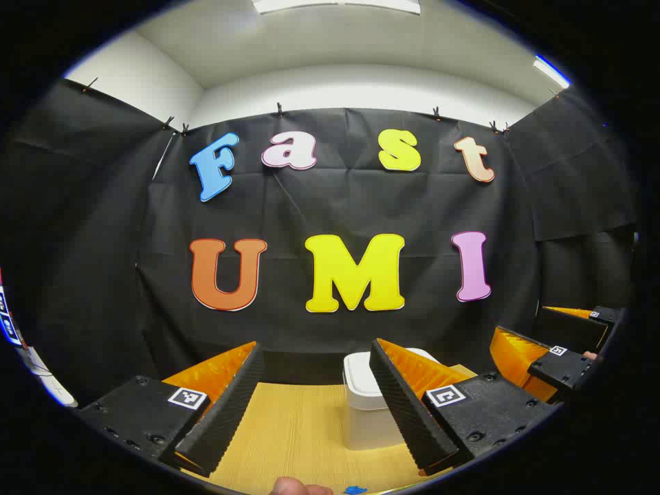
Question: how far away is pixel (414, 287) from the camera in this shot
Answer: 71.7 centimetres.

Question: Checking: how far is pixel (326, 341) from my camera right now?
Answer: 66.7 centimetres.

Question: Please report the distance between the lens and pixel (174, 346).
Answer: 60.0 centimetres.

Question: Who is nearer to the camera, pixel (482, 307) or pixel (240, 156)?
Answer: Pixel (482, 307).

Question: Distance from pixel (240, 156) to pixel (414, 287)?
Answer: 87.5 centimetres.

Question: Check whether the distance from the camera to pixel (366, 271) is below 160 centimetres.
Answer: Yes.

Question: Quick one: depth of pixel (318, 320)?
Answer: 67.9 centimetres.

